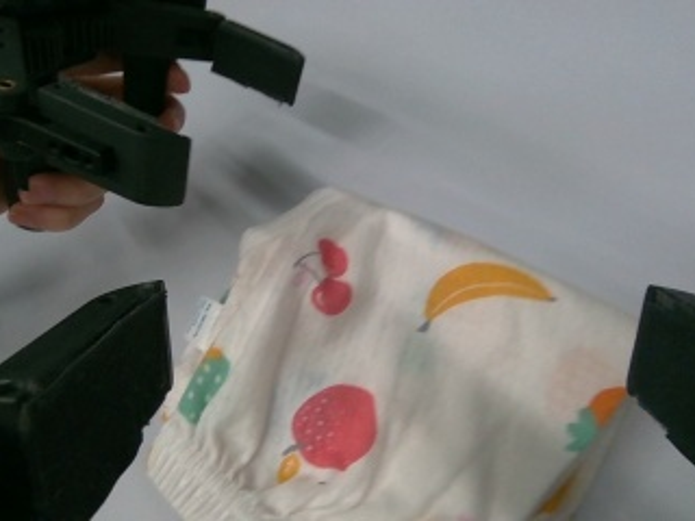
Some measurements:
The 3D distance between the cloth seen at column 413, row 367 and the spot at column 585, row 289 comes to 6.8 centimetres.
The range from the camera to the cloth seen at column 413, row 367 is 16.5 centimetres.
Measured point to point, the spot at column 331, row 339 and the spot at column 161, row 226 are 15.3 centimetres apart.
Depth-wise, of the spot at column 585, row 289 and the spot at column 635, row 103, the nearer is the spot at column 585, row 289.
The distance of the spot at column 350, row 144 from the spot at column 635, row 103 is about 13.5 centimetres.
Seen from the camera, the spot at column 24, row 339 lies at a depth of 27.4 centimetres.
